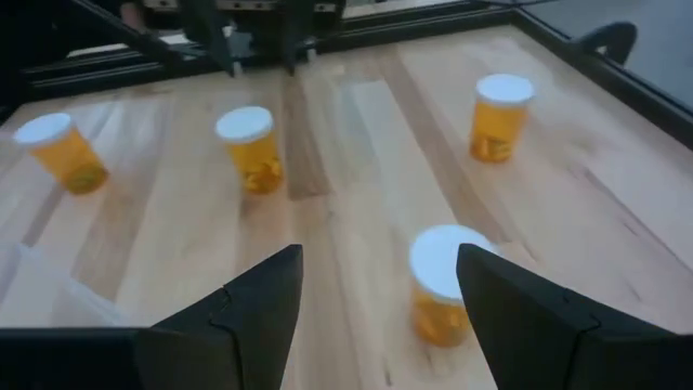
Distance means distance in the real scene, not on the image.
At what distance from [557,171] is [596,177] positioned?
30 millimetres

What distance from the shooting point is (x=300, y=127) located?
15.42 inches

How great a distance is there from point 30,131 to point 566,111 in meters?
0.52

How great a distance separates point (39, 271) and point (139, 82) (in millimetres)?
327

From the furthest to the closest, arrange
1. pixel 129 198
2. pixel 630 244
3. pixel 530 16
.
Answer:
pixel 530 16 > pixel 129 198 > pixel 630 244

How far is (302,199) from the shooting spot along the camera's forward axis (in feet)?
1.02

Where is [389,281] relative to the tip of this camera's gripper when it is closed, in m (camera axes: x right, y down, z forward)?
(0.018, 0.039, 0.138)

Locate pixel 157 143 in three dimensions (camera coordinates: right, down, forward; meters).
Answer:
(-0.217, -0.063, 0.397)

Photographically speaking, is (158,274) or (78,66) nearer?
(158,274)

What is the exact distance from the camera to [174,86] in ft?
1.63

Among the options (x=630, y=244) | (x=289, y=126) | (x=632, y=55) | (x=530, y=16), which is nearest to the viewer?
(x=630, y=244)

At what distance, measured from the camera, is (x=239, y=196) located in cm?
32.2

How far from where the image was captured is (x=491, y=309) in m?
0.09

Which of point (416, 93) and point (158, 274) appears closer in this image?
point (158, 274)

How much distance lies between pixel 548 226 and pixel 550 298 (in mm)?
228

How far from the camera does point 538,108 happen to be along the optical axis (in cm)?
37.6

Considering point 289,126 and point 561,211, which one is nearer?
point 561,211

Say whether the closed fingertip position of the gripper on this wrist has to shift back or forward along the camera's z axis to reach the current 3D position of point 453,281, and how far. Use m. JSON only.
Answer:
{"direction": "forward", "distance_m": 0.060}

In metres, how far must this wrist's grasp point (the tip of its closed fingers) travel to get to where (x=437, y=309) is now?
0.09

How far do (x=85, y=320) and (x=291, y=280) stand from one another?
9.43 inches

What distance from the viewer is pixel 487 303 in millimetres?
87

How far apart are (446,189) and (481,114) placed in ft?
0.23

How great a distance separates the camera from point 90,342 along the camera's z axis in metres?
0.04

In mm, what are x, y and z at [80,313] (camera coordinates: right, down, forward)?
(-192, 82, 249)

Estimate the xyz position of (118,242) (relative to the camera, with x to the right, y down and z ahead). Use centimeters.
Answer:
(-19.4, 3.7, 29.5)

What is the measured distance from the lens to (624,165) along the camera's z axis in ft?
1.00

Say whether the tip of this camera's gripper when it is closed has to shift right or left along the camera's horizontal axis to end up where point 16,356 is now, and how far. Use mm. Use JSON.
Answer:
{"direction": "left", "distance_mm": 44}
